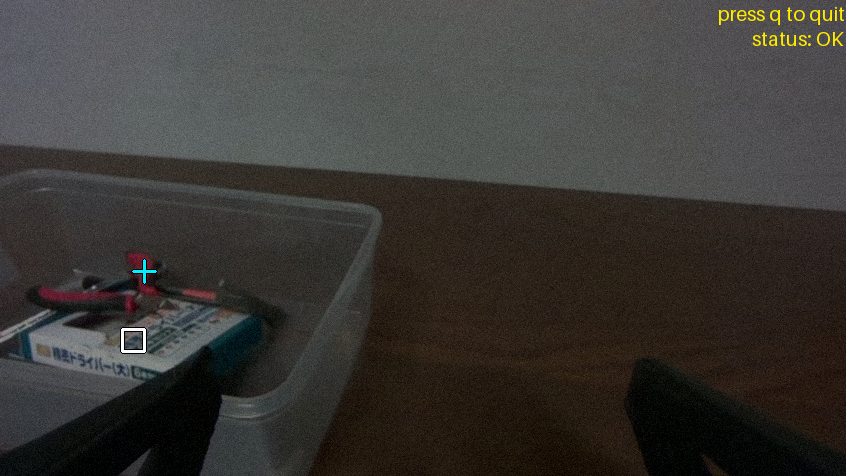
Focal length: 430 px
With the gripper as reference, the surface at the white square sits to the left.
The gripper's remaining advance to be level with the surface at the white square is 14.9 centimetres.
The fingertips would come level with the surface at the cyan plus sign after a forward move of 22.6 centimetres.
